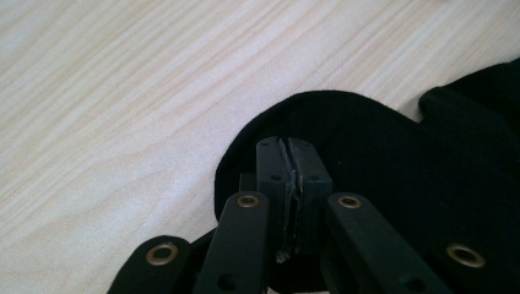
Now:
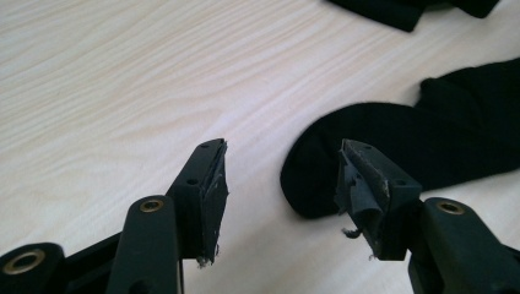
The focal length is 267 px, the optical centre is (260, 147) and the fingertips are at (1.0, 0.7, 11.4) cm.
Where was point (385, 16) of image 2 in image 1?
out of view
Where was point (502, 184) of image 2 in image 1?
out of view
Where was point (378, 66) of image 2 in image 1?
[400, 61]
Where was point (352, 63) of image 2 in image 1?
[361, 58]
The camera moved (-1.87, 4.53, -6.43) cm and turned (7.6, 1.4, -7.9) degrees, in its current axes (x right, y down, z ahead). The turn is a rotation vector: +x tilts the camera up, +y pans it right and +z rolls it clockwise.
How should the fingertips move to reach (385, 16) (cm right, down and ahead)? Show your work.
In image 1: out of view, so can't triangulate
Estimated depth ≈ 21.4 cm
Right of the camera ≈ 10.2 cm
Down from the camera ≈ -10.6 cm
Offset = (right, down, depth) - fingertips = (10.2, -10.6, 21.4) - (1.0, 0.7, 11.4) = (9.2, -11.3, 10.0) cm
Would closing now pinch that exact spot? no
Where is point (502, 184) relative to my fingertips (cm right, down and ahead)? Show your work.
In image 1: out of view, so can't triangulate
Estimated depth ≈ 15.9 cm
Right of the camera ≈ 14.6 cm
Down from the camera ≈ 2.2 cm
Offset = (right, down, depth) - fingertips = (14.6, 2.2, 15.9) - (1.0, 0.7, 11.4) = (13.6, 1.5, 4.5) cm
Would closing now pinch that exact spot? no
